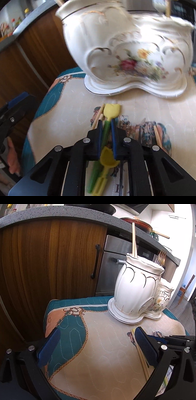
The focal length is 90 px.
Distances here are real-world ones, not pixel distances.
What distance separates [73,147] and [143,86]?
0.116 m

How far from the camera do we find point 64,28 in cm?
8.1

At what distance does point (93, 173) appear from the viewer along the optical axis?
8.7 cm

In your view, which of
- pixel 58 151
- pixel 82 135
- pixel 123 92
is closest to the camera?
pixel 58 151

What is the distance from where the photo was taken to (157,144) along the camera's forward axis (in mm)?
86

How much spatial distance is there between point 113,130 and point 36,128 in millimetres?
173

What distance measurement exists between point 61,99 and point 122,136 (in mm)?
153

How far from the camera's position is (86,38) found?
0.076 metres

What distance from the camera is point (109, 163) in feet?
0.295

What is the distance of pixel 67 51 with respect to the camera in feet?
1.178

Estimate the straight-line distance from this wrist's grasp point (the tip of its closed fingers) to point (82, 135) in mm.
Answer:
42

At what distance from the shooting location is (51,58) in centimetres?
38.3

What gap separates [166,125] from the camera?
0.096 meters

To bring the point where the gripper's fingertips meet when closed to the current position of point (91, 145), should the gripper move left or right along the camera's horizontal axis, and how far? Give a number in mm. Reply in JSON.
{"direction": "left", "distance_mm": 21}

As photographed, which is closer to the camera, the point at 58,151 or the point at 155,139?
the point at 58,151

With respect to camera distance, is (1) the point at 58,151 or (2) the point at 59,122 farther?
(2) the point at 59,122

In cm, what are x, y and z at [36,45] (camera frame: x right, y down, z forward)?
(-30.3, -24.9, 31.8)

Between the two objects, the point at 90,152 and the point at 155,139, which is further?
the point at 155,139

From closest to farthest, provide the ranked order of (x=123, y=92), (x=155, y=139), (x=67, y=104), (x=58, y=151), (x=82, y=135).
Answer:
(x=58, y=151), (x=155, y=139), (x=82, y=135), (x=123, y=92), (x=67, y=104)

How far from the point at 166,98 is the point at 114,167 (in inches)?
4.98

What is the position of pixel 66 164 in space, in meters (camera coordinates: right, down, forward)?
(-0.030, 0.058, 0.064)

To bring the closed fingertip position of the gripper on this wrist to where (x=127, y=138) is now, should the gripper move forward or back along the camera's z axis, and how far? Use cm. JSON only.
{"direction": "back", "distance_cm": 5.1}

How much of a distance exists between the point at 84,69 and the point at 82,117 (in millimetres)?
77

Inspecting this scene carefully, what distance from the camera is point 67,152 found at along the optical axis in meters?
0.071

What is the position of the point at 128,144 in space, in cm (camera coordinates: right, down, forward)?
(2.5, 4.0, 6.9)

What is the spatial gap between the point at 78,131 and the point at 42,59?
1.418 feet

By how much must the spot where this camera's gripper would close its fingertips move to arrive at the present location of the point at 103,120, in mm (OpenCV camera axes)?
(-6, -6, 3)
